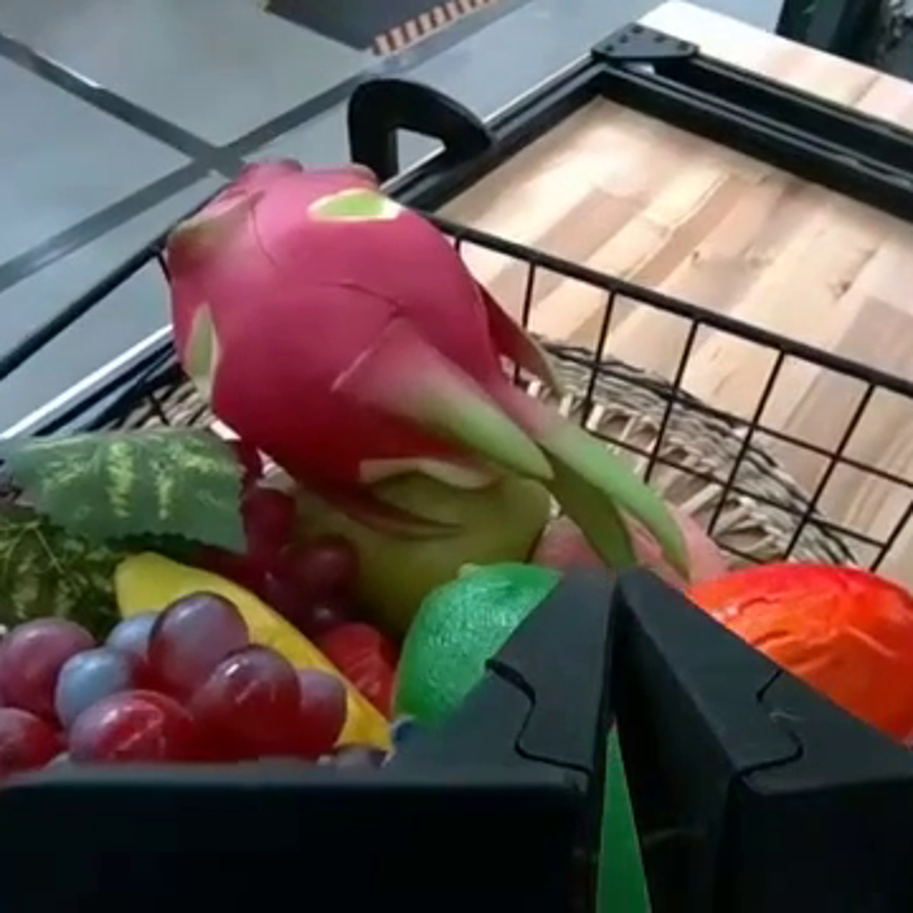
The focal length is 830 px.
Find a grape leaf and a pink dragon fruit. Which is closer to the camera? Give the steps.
Grape leaf: pixel (150, 480), depth ≈ 19.0 cm
Pink dragon fruit: pixel (343, 328), depth ≈ 21.6 cm
Depths: 19.0 < 21.6
Closer to the camera: grape leaf
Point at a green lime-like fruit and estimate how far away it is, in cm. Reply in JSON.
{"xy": [478, 607], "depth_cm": 18.7}
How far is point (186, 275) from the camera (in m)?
0.23
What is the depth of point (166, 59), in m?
2.25
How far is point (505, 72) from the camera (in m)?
2.29
